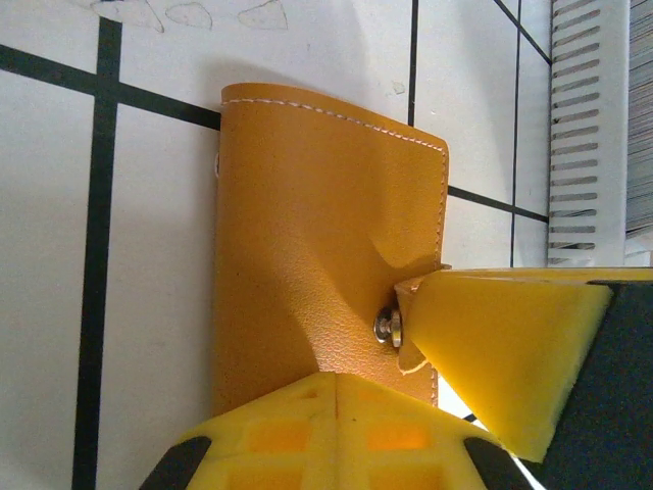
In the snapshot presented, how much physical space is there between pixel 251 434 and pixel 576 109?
0.261 m

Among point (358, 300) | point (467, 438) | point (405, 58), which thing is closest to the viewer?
point (467, 438)

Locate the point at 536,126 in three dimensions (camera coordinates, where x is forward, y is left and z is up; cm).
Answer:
(23.7, -12.5, 7.2)

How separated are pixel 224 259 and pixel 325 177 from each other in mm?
29

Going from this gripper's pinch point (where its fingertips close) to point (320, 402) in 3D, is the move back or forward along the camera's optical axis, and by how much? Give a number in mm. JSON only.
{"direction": "back", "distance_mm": 18}

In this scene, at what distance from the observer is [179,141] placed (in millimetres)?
84

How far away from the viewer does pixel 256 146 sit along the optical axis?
8.3cm

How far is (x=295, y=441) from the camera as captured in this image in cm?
7.3

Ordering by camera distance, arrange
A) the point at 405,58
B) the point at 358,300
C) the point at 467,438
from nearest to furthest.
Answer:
1. the point at 467,438
2. the point at 358,300
3. the point at 405,58

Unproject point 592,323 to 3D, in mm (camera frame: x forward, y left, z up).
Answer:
(66, -44, -12)

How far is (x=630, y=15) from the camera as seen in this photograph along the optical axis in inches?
8.69

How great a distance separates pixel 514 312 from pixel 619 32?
0.233 m

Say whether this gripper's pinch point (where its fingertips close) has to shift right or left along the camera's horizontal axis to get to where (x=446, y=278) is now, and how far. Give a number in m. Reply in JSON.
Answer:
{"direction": "right", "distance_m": 0.026}

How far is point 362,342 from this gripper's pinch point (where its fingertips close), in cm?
1.6

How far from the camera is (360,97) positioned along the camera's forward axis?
0.125 metres

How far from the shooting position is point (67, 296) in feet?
0.232

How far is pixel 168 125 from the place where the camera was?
0.271ft

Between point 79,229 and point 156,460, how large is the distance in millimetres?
49

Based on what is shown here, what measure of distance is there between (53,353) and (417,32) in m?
0.149

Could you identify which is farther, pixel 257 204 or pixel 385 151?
pixel 385 151

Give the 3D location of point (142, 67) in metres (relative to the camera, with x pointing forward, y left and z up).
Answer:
(0.079, 0.036, 0.035)

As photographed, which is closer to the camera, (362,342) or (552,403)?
(552,403)

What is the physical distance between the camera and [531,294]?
7.3 centimetres

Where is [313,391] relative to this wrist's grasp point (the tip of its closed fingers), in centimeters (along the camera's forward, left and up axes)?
(-1.3, 0.4, 0.5)

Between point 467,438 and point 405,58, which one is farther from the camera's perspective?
point 405,58

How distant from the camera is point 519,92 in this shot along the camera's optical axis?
21.9cm

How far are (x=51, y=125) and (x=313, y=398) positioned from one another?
0.222 feet
